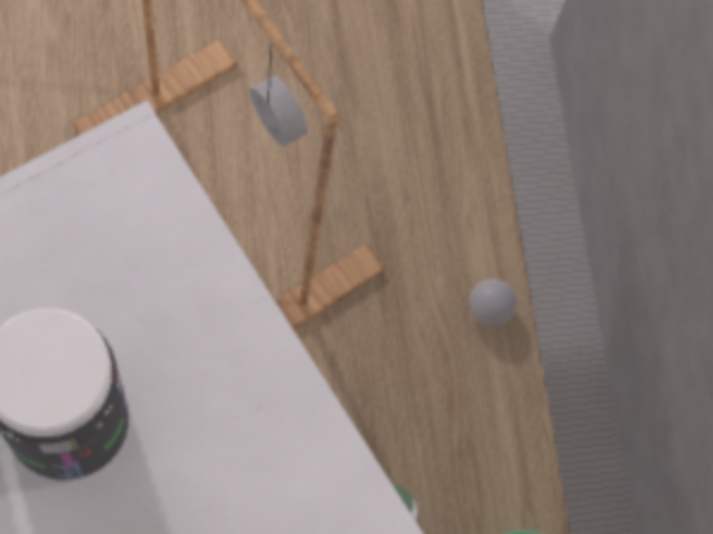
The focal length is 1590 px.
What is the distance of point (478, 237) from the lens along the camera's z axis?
58.24 inches

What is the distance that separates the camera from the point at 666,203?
6.344 ft

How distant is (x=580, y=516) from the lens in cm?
221.8

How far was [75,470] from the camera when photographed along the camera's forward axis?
36.90 inches

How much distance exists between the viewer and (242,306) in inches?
39.69

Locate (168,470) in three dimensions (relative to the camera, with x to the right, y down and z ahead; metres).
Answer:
(-0.113, 0.123, 0.973)

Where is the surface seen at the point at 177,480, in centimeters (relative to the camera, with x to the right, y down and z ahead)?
(-10.8, 12.9, 97.2)

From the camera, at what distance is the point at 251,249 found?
145.9 centimetres

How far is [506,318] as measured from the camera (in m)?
1.426

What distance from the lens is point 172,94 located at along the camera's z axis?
4.878 ft

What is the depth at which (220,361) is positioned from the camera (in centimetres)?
99.6
